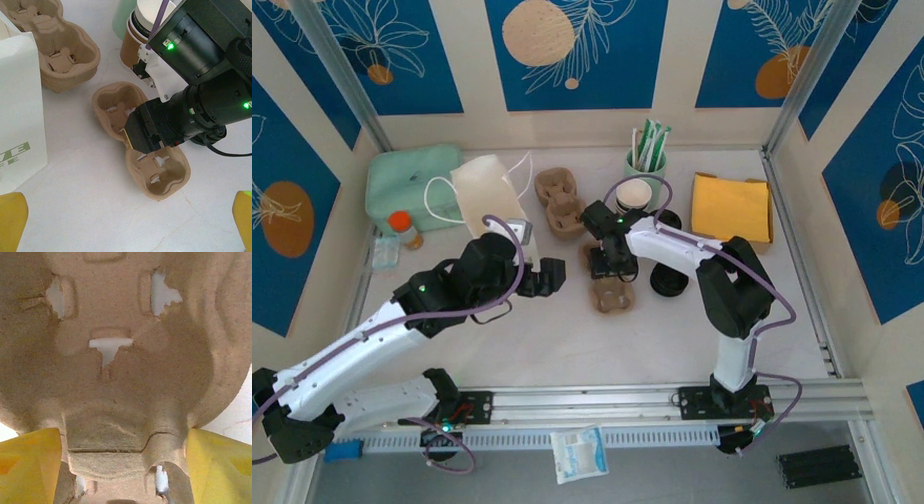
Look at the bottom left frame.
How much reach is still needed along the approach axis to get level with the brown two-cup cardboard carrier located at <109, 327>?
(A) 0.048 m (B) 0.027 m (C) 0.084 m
(A)
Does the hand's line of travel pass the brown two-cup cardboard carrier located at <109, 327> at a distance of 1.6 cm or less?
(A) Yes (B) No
(B)
